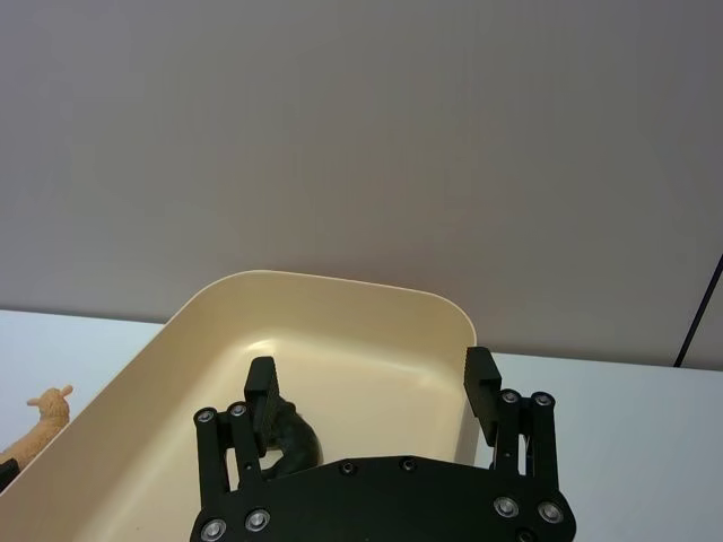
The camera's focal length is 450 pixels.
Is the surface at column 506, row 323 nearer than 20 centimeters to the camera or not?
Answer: No
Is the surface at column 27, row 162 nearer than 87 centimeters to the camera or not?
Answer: Yes
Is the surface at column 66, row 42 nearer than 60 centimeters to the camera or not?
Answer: Yes
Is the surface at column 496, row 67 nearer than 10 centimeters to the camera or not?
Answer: No
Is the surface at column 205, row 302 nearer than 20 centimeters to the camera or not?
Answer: No
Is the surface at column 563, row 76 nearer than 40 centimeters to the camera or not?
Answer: Yes
